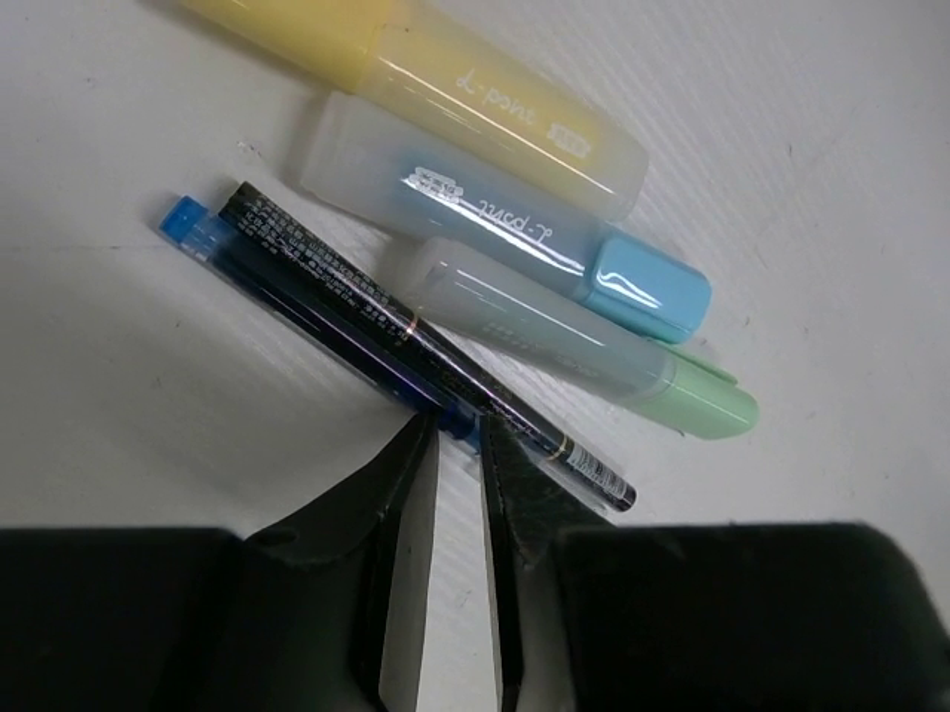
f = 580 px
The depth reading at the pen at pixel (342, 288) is 132 millimetres.
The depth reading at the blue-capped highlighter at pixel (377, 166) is 125 millimetres.
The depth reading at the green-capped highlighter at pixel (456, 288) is 132 millimetres.
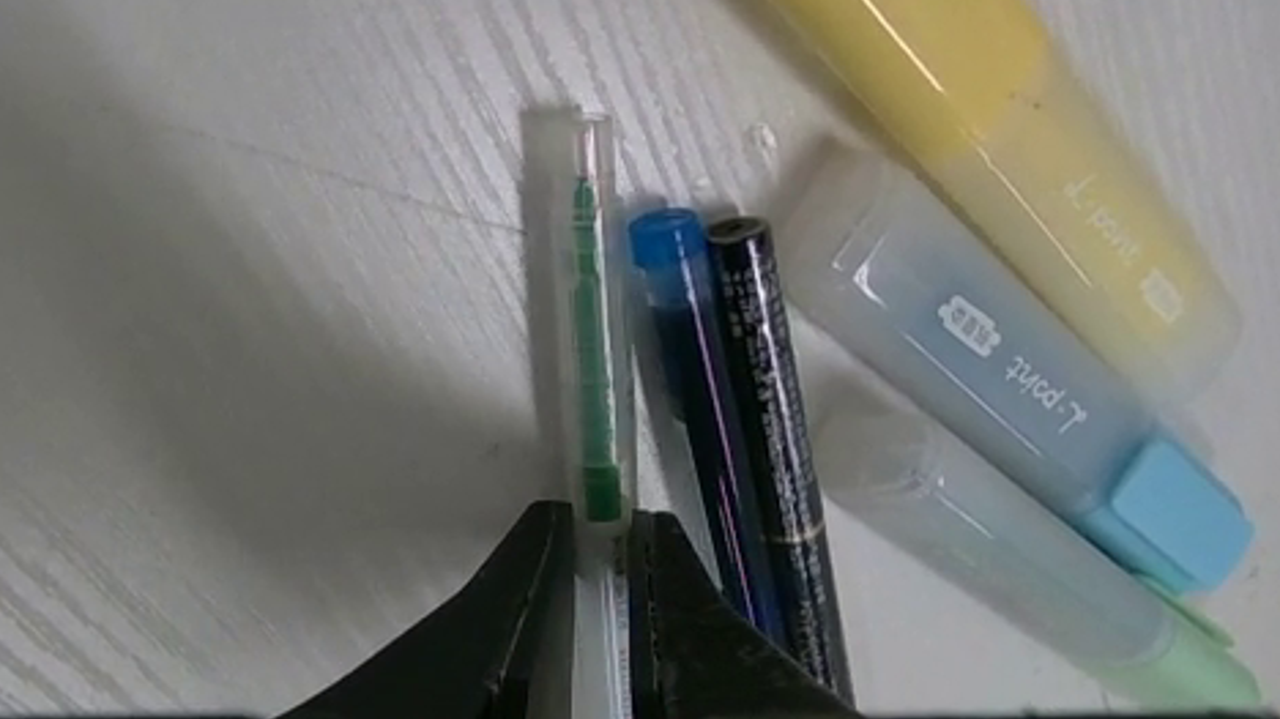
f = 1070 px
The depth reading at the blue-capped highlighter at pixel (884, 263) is 145 millimetres.
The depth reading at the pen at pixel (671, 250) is 136 millimetres.
